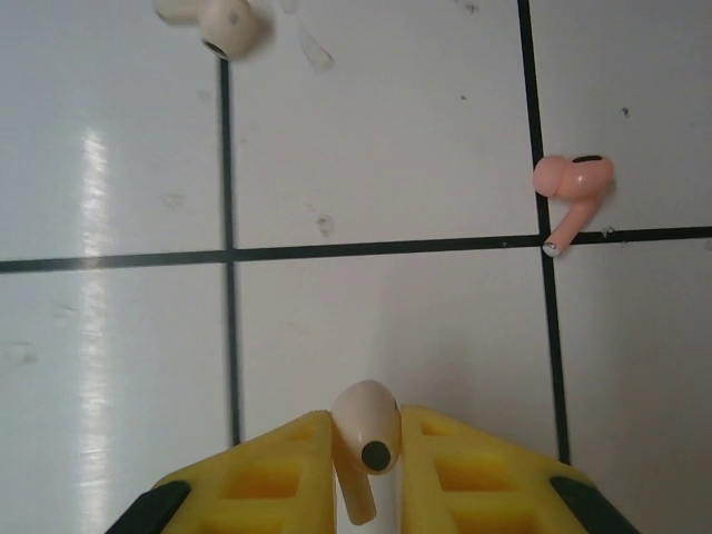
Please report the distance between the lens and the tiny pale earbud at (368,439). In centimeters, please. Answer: 7.7
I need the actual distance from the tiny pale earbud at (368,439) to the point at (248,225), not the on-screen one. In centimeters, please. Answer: 8.2
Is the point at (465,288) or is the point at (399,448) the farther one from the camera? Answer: point at (465,288)
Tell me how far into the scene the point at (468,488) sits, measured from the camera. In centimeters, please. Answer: 7.2
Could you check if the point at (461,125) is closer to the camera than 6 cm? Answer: nope
